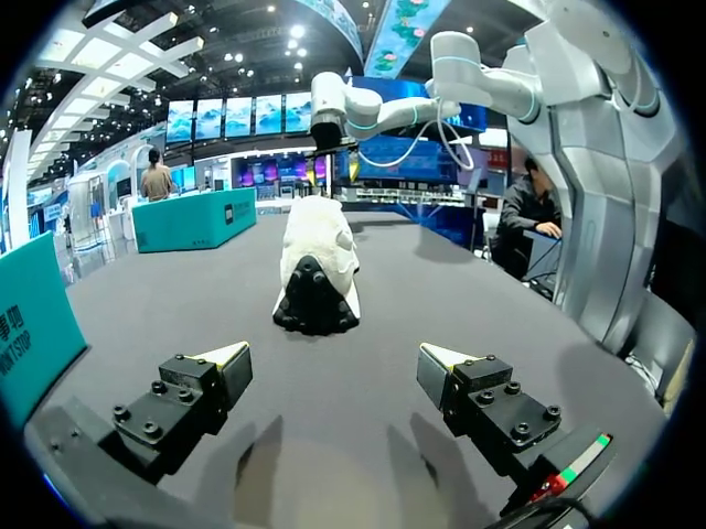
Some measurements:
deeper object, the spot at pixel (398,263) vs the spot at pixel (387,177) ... the spot at pixel (387,177)
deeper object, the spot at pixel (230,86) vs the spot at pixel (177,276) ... the spot at pixel (230,86)
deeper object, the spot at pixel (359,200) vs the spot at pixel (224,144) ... the spot at pixel (224,144)
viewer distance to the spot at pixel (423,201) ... 272 centimetres
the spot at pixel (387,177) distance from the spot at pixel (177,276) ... 248 centimetres
